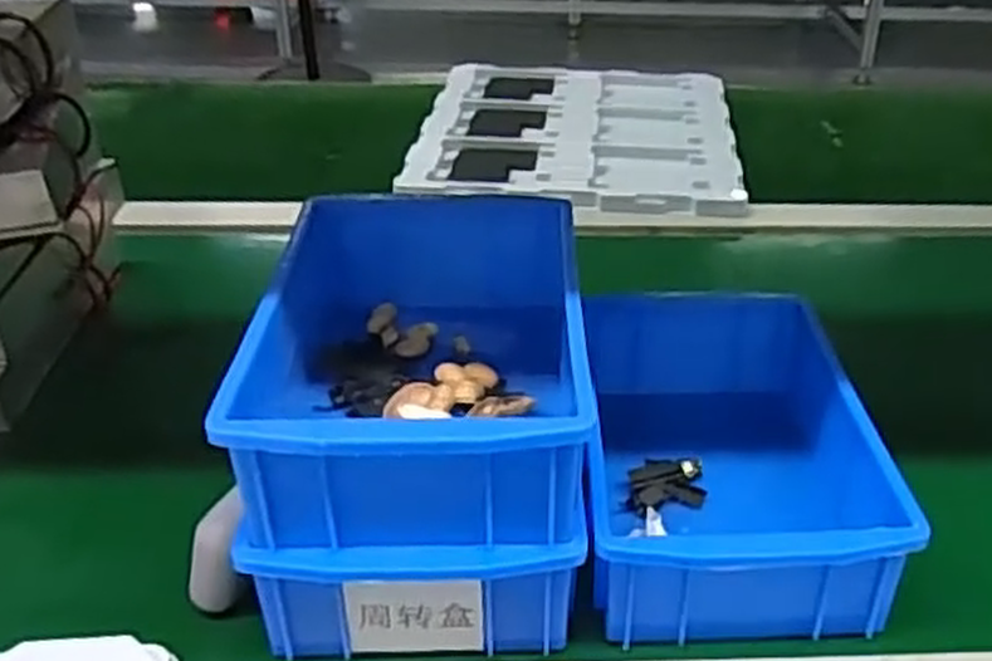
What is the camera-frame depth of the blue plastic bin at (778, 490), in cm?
48.3
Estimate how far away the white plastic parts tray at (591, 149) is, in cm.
90.8
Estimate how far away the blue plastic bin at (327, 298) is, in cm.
44.1
